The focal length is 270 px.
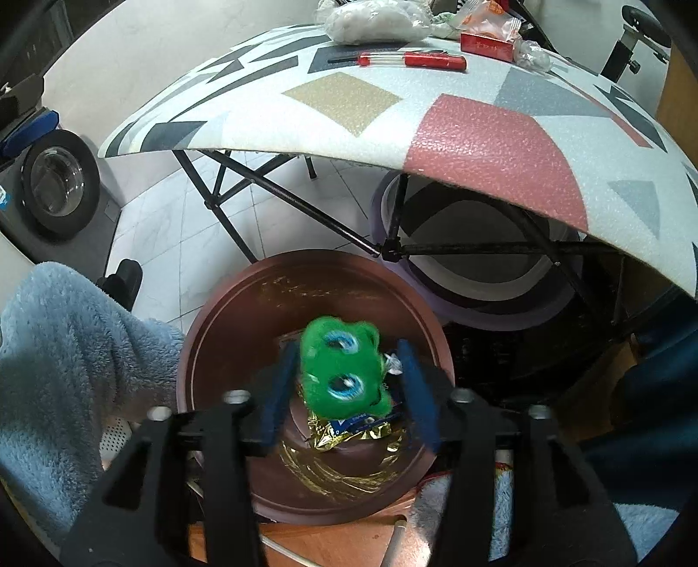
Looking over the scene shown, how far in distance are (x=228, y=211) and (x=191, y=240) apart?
0.17 metres

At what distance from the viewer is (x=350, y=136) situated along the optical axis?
0.11m

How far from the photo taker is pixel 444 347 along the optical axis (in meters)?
0.21

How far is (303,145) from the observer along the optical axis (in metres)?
0.12

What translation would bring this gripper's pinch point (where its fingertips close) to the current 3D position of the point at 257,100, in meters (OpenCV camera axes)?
(-0.066, -0.163, 0.023)

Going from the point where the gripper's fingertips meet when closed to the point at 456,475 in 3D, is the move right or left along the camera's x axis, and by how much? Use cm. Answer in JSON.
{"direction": "right", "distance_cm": 2.4}

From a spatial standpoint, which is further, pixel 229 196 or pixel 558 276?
pixel 229 196

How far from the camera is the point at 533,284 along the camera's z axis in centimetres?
35.8

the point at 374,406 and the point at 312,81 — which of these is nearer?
the point at 374,406

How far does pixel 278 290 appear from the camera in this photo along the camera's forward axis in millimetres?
296

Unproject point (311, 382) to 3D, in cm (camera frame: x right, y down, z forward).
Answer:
(-1.5, 3.9, 9.7)

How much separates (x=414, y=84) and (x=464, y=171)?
3.29 inches

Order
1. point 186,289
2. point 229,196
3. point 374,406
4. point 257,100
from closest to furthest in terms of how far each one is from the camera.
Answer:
1. point 374,406
2. point 257,100
3. point 229,196
4. point 186,289

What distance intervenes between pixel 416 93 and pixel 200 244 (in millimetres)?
843

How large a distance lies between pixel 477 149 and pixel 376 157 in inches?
1.79

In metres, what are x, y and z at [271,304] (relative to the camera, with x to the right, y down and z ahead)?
(-0.092, 0.029, 0.309)

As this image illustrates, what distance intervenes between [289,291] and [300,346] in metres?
0.20

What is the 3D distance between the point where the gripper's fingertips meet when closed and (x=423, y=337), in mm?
118

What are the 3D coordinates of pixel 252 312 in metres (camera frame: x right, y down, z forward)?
(-0.112, 0.038, 0.299)

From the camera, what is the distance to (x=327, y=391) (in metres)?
0.10

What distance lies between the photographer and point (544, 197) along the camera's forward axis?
85 millimetres

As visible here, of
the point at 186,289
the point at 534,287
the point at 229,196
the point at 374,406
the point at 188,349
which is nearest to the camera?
the point at 374,406

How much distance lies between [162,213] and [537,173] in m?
1.24

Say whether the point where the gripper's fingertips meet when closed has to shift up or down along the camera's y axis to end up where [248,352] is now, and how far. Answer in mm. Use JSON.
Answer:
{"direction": "down", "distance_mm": 57}

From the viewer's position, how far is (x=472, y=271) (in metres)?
0.38

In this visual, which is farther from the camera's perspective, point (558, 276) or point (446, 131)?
point (558, 276)

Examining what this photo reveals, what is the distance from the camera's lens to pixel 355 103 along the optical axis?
0.407ft
